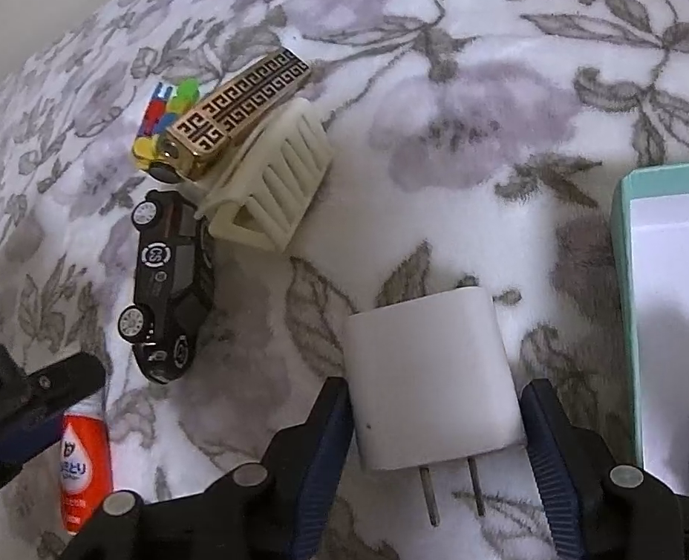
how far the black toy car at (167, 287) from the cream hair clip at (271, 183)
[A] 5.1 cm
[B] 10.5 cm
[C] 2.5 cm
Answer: [A] 5.1 cm
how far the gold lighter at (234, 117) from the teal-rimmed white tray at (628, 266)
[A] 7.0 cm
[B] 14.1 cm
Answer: [B] 14.1 cm
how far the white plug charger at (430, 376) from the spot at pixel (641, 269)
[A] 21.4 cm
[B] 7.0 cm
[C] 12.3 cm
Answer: [B] 7.0 cm
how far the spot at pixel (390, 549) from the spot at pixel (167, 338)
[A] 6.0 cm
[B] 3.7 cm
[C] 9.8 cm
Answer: [C] 9.8 cm
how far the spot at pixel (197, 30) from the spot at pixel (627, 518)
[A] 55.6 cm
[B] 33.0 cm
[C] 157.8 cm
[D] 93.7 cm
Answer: [B] 33.0 cm
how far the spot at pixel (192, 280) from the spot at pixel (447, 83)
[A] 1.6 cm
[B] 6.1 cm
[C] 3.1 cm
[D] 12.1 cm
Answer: [D] 12.1 cm
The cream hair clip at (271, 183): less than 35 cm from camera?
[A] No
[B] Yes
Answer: [B] Yes
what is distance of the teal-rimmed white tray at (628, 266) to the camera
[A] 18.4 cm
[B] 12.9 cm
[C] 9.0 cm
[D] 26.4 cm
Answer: [C] 9.0 cm
